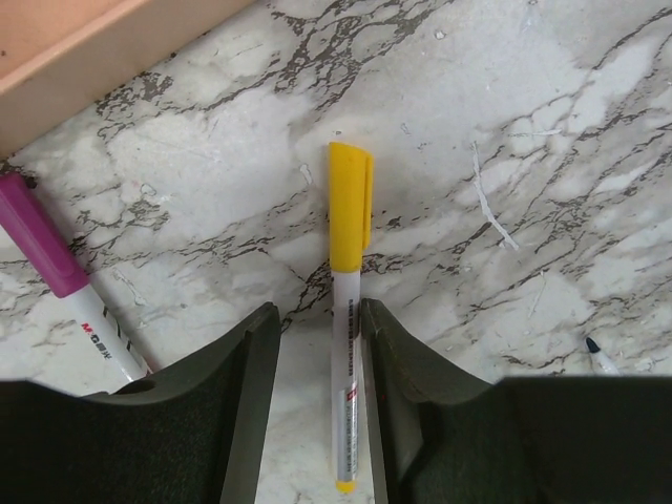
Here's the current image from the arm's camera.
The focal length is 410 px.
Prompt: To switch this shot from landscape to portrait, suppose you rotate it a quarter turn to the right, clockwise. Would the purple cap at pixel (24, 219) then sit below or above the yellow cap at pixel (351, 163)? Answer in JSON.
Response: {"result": "above"}

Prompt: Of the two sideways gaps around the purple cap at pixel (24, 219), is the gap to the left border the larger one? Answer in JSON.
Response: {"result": "no"}

